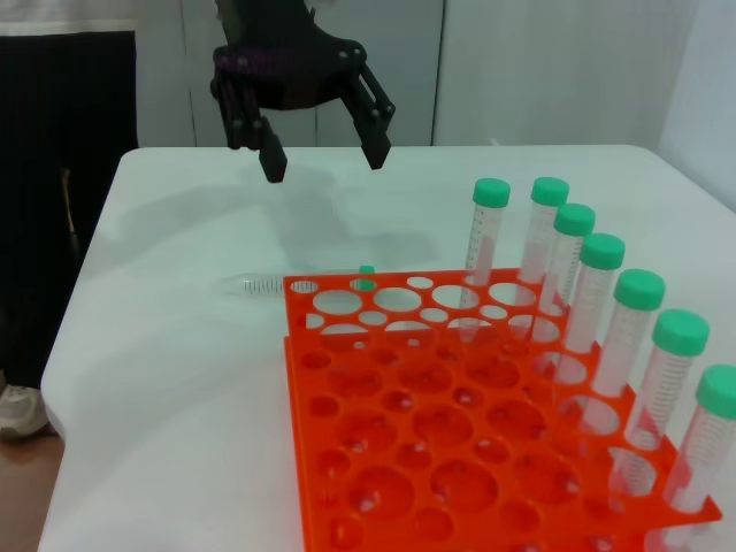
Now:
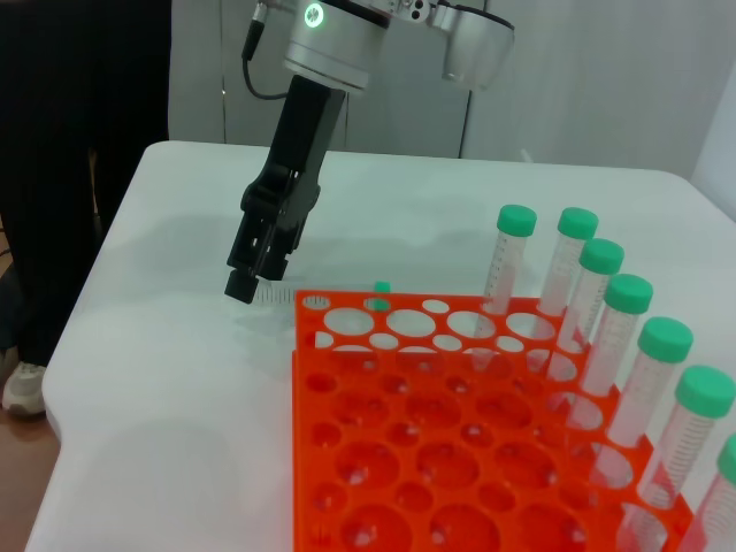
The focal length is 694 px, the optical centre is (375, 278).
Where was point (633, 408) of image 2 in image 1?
[614, 359]
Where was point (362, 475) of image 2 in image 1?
[362, 447]
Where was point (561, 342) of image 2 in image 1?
[543, 306]
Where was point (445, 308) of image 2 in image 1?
[429, 284]
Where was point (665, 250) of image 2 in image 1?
[636, 218]
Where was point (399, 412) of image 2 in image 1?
[393, 381]
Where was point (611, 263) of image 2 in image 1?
[584, 225]
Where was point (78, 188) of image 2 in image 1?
[53, 204]
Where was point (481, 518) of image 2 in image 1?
[478, 471]
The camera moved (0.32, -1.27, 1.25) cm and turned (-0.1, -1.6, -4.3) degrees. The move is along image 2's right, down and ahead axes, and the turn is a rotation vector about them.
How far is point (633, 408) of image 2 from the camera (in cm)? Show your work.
Match in image 1: (614, 359)
Lens distortion: small
Corrected for the turn = (614, 359) rotated by (0.1, 1.6, 4.3) degrees = (629, 377)
Shift in y = 377 − 408 = -31 px
Pixels from centre = 377 − 278 = 99 px
Depth = (focal length × move down − pixels from centre × move ahead) ÷ shift = (694 × (-1.27) − 99 × 1.25) ÷ (-31) = (-881.38 − 123.75) ÷ (-31) = -1005.13 ÷ (-31) = 32.4 cm
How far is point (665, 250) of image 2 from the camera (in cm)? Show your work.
Match in image 1: (636, 218)
Lens distortion: small
Corrected for the turn = (636, 218) rotated by (0.1, 1.6, 4.3) degrees = (662, 237)
Shift in y = 237 − 250 = -13 px
Pixels from centre = 237 − 278 = -41 px
Depth = (focal length × move down − pixels from centre × move ahead) ÷ shift = (694 × (-1.27) − (-41) × 1.25) ÷ (-13) = (-881.38 − (-51.25)) ÷ (-13) = -830.13 ÷ (-13) = 63.9 cm
